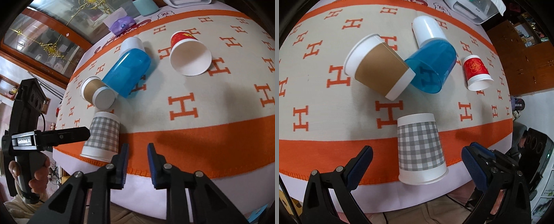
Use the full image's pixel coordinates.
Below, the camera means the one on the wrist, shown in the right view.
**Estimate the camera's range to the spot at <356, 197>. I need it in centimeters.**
12 cm

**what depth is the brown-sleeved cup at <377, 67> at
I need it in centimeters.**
11 cm

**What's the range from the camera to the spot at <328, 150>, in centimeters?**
12 cm

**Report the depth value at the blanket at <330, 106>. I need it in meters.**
0.13 m

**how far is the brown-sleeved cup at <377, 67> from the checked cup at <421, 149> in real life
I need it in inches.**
4 in

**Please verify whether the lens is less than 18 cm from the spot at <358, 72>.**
yes

